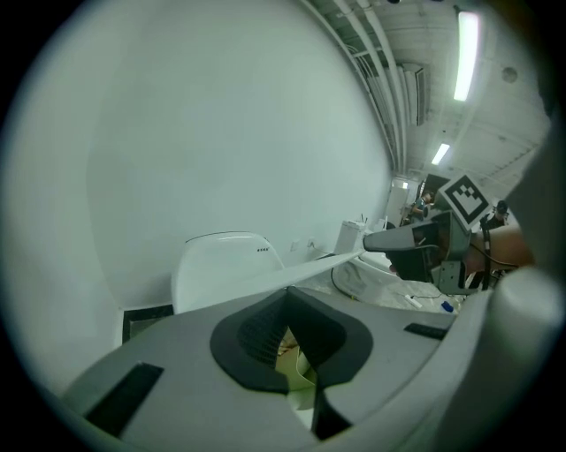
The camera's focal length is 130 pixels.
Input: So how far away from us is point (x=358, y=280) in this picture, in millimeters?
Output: 1075 millimeters
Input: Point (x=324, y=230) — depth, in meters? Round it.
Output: 1.38 meters
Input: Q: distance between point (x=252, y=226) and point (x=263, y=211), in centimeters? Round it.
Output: 11 centimeters
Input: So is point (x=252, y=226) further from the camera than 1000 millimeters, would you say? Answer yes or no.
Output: no
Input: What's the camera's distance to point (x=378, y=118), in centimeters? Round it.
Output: 154 centimeters
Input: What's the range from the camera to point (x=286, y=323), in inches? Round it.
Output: 4 inches
